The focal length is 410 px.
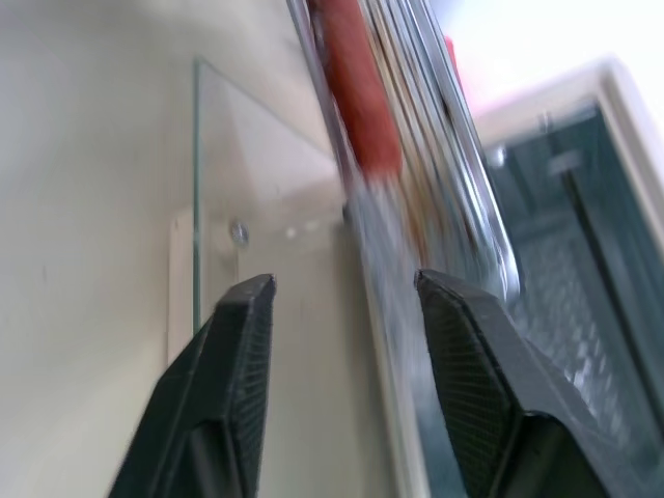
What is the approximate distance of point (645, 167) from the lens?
0.190 meters

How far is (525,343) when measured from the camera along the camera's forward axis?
65 millimetres

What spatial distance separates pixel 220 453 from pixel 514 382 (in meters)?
0.044

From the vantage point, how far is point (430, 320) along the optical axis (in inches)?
3.51

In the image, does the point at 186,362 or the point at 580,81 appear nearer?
the point at 186,362

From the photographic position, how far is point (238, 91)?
10.95 inches

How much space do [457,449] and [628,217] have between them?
0.189 m

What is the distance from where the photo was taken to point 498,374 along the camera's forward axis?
0.199 ft

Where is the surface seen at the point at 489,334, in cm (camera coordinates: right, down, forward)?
(2.6, 1.4, 6.6)

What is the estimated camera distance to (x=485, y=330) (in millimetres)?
67

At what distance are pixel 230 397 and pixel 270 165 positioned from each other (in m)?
0.229

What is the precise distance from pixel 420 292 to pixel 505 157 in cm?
18.2

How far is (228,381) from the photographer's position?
62 mm

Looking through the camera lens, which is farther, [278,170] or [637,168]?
[278,170]

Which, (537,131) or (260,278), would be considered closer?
(260,278)

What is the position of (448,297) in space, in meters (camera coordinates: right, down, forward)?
(0.023, 0.009, 0.078)

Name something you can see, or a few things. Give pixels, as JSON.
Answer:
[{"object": "lowered glass door", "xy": [260, 250]}]

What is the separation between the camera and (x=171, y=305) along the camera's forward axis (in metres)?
0.171
